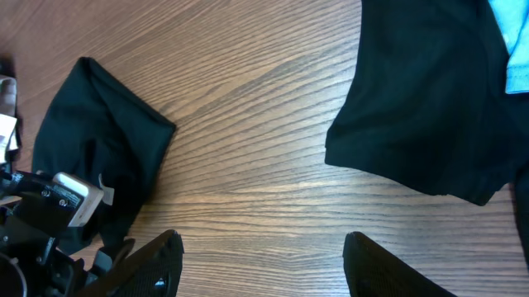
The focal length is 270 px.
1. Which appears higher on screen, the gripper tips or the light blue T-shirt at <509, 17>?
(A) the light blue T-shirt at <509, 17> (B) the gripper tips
(A) the light blue T-shirt at <509, 17>
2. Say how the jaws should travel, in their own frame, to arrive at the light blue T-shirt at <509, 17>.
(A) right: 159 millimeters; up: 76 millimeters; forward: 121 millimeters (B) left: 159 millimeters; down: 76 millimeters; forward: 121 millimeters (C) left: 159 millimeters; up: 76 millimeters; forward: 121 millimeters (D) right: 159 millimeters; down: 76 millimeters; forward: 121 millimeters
(A) right: 159 millimeters; up: 76 millimeters; forward: 121 millimeters
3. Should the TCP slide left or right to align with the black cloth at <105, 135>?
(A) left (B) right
(A) left
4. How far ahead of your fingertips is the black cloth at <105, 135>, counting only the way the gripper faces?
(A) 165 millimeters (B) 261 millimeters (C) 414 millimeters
(B) 261 millimeters
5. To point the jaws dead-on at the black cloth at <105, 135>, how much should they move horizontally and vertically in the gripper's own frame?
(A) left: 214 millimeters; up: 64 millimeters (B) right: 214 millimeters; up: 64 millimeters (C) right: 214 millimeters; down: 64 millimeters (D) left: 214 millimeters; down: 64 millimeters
(D) left: 214 millimeters; down: 64 millimeters
